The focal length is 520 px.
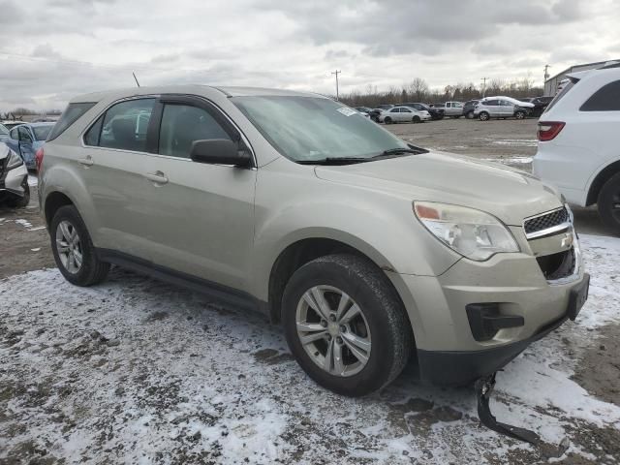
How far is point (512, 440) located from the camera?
2439 millimetres

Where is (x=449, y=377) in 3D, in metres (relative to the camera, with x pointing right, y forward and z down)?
(0.67, 2.48, 0.69)

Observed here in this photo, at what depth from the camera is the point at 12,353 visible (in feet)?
11.4

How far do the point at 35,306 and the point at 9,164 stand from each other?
17.5 ft

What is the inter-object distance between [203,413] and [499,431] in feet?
4.86

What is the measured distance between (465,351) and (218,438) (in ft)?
4.11

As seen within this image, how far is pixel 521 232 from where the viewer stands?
2.51 m

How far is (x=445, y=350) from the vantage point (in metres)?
2.42

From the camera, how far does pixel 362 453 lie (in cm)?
238

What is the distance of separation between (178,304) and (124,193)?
997 mm

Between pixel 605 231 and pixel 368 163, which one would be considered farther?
pixel 605 231

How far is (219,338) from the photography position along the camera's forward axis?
358 cm

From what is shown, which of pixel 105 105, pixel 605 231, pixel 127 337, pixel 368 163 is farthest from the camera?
pixel 605 231

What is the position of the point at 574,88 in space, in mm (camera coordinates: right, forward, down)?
(2988, 5844, -1623)

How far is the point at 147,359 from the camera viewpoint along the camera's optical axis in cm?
330

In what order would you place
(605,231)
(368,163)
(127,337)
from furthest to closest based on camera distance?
(605,231) → (127,337) → (368,163)

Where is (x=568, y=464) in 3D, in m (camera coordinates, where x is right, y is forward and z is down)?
(1.13, 2.26, 1.01)

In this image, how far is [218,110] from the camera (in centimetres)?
338

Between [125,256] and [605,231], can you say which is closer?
[125,256]

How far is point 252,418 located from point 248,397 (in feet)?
0.66

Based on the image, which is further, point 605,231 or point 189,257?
point 605,231

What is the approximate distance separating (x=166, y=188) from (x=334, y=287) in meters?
1.51

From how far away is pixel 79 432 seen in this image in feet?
8.50
